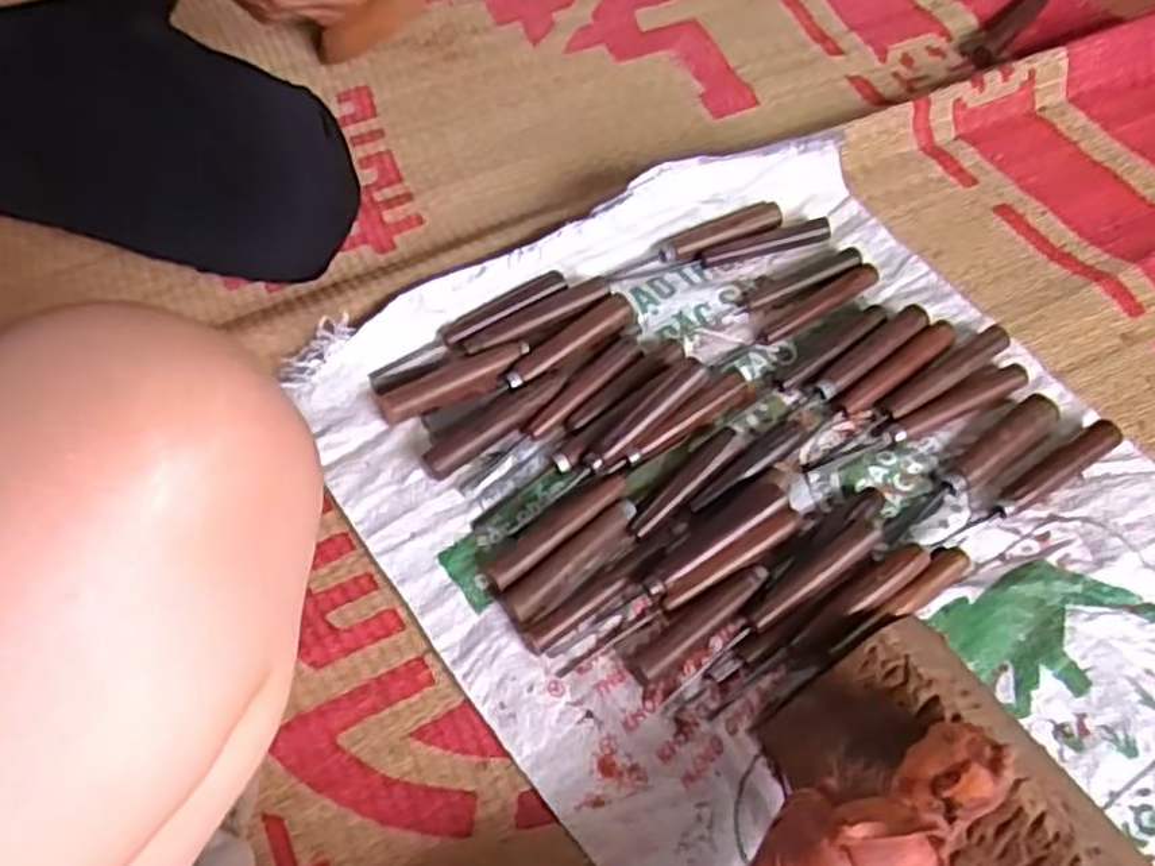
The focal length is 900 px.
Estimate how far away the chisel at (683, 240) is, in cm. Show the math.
Edges: (606, 277), (779, 209)
True size ≈ 14.9 cm
Apparent size = √((779 − 606)² + (277 − 209)²) = 186 px
Distance = focal length × true size ÷ apparent size = 900 × 14.9 ÷ 186 = 72.1 cm
